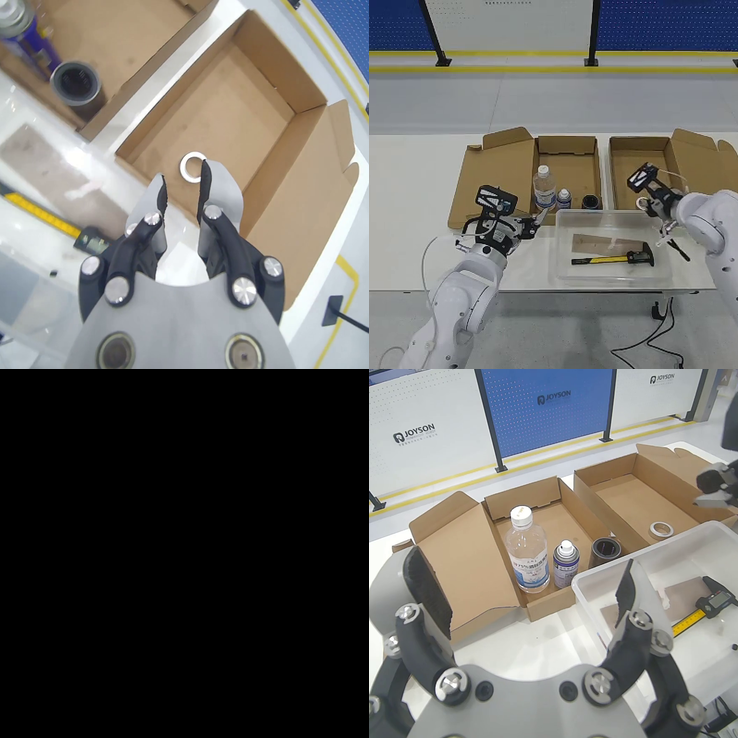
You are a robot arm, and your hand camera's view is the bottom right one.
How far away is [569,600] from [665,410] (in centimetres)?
346.2

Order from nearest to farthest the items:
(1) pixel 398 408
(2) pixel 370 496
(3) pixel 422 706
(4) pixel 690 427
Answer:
(3) pixel 422 706 < (1) pixel 398 408 < (2) pixel 370 496 < (4) pixel 690 427

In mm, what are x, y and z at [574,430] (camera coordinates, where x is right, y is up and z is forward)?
(272, 1512, 2452)

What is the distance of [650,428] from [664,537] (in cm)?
299.2

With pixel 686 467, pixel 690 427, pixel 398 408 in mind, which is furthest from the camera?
pixel 690 427

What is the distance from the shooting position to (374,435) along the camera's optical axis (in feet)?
5.221

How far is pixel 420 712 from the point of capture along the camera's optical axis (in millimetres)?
271

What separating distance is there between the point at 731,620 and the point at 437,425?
2458 mm

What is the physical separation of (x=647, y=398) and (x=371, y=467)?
3300 mm

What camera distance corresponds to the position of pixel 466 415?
184.0 centimetres

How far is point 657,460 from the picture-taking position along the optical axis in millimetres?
590

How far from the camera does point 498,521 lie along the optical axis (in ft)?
1.742

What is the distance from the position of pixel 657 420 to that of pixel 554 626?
3.599 meters

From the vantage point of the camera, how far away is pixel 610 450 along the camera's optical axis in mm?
2429

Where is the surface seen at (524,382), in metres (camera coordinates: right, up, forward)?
(-0.278, 1.688, 1.868)

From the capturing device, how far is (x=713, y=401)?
2.747 metres

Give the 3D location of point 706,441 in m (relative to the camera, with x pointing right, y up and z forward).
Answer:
(1.824, 1.327, 2.458)

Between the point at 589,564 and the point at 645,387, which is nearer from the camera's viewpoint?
the point at 589,564

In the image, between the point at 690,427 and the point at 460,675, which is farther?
the point at 690,427

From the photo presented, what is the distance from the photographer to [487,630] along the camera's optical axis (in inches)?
13.92

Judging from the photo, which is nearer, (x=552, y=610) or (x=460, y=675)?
(x=460, y=675)

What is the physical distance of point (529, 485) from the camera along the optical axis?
1.700 ft

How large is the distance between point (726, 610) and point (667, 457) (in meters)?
0.500
